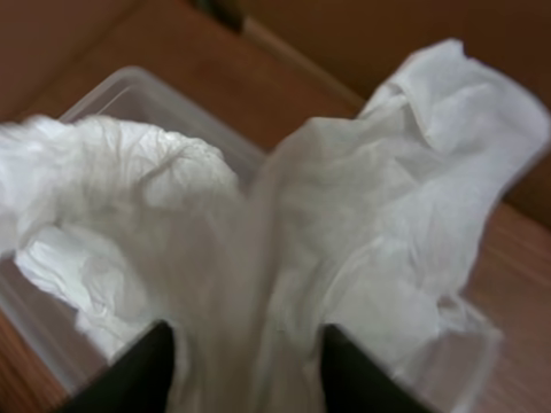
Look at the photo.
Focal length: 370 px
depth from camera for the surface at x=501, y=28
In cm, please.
24.6 cm
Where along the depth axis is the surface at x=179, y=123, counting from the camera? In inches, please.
12.0 in
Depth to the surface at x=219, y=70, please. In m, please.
0.420 m
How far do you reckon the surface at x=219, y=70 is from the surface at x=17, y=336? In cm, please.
33.9 cm
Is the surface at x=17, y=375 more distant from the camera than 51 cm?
no
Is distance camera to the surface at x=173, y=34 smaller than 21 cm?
no
